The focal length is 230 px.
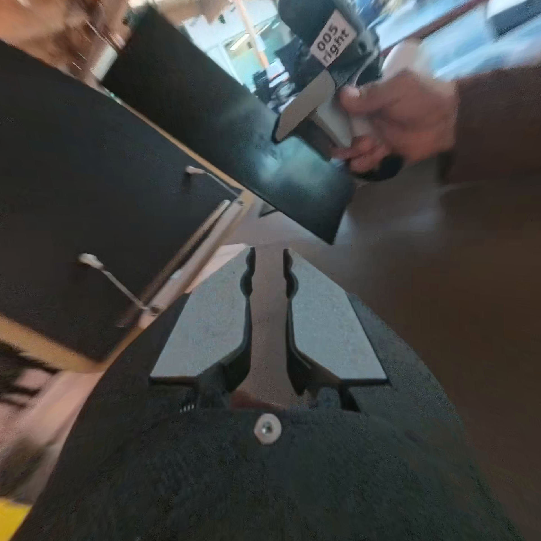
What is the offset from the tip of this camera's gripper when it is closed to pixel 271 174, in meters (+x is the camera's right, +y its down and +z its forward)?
(0.001, -0.058, 0.020)

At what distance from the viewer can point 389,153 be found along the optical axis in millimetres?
243

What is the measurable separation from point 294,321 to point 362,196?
1.088 ft

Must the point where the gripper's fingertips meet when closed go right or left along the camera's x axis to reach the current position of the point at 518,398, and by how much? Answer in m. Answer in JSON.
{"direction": "right", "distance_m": 0.148}

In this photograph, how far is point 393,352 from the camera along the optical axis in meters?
0.071

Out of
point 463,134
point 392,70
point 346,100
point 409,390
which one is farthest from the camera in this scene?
point 392,70

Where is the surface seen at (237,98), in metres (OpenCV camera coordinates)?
(-0.024, -0.124, 0.164)

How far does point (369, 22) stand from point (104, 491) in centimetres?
573.8

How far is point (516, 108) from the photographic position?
195mm

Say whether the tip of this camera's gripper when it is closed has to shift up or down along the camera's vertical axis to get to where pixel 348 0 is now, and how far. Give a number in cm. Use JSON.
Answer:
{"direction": "up", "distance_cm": 24.2}

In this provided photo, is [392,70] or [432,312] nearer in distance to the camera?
[432,312]

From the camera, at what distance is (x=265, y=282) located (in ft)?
1.076

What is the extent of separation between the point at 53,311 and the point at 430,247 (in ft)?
1.222

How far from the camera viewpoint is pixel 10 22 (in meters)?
3.359

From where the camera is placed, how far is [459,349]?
6.49 inches

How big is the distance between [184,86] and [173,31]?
3.4cm

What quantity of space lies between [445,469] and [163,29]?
24.0cm

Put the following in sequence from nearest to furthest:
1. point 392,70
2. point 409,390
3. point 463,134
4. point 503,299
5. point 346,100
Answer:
point 409,390
point 503,299
point 346,100
point 463,134
point 392,70

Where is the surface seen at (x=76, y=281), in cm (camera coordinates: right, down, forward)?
(-19.5, 1.1, 22.8)

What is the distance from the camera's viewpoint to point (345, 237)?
307mm

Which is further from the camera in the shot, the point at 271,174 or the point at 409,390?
the point at 271,174

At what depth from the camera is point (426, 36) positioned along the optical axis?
44.02 inches

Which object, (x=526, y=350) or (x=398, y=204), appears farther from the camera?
(x=398, y=204)

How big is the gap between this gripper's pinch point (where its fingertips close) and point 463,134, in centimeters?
23.1

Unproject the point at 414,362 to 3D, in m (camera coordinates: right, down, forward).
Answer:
(0.043, 0.028, 0.068)

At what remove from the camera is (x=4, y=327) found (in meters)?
0.194

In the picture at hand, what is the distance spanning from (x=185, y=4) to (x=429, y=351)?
7.818m
